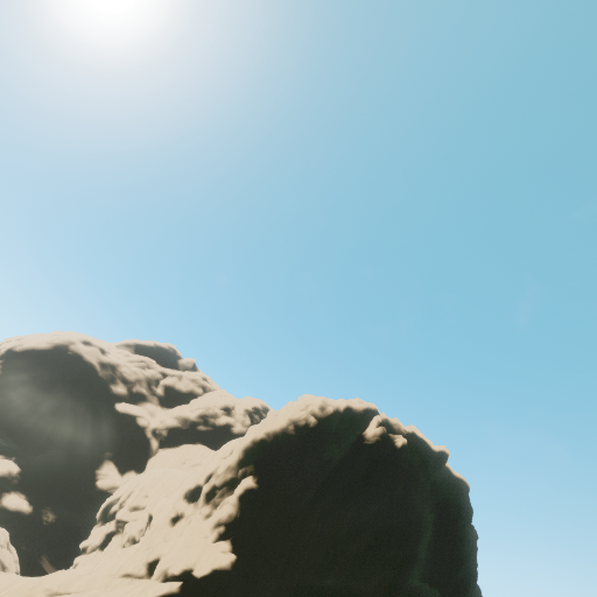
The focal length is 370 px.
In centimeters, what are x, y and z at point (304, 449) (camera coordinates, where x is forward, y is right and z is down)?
(3652, 62, 1505)

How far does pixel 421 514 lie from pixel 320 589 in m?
11.8

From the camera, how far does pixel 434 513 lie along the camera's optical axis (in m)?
43.8

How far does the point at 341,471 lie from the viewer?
34.7 meters

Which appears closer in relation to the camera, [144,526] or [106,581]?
[106,581]

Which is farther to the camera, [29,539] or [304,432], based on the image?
[29,539]

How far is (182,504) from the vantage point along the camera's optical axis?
37.4 m

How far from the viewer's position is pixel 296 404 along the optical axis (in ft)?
134

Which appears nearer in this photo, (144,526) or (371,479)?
(371,479)

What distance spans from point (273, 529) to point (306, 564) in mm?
5211

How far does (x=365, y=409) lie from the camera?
40.6m

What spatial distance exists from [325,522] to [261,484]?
7116 millimetres

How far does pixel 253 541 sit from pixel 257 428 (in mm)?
9415

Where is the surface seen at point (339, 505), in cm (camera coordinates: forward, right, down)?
(3421, 377, 1917)

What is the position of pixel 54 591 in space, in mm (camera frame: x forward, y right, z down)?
(26692, -17528, 21271)

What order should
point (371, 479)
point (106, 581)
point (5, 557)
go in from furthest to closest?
point (5, 557) > point (371, 479) > point (106, 581)

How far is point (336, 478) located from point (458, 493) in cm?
2141

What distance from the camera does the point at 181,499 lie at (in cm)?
3812

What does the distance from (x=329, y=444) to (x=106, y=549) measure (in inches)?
1175

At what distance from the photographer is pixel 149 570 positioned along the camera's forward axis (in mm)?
30191

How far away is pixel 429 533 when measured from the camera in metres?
38.7

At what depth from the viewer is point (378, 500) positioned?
115 feet

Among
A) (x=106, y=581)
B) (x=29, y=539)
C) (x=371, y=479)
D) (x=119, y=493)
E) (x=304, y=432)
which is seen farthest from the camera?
(x=29, y=539)
